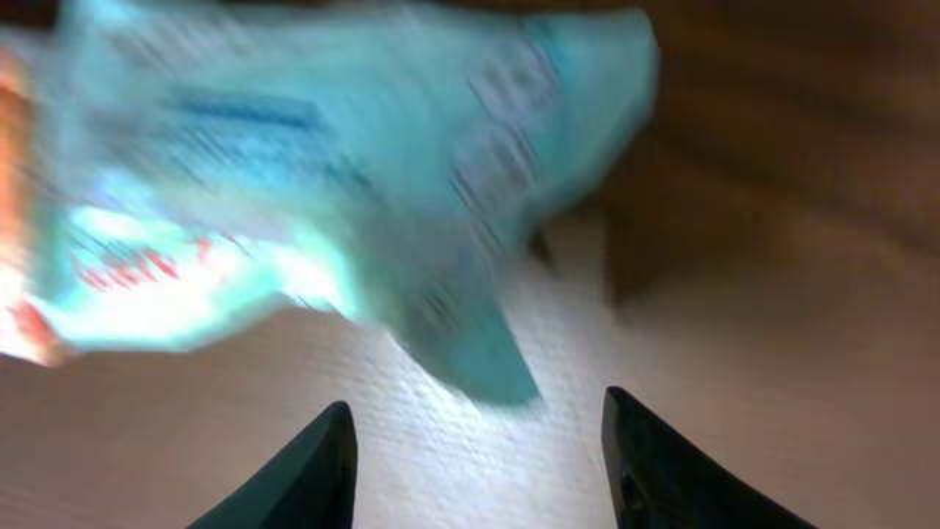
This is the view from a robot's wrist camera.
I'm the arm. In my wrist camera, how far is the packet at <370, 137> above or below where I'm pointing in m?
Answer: up 0.056
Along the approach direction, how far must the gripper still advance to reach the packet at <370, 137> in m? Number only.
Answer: 0.014
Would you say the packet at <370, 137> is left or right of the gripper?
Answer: left
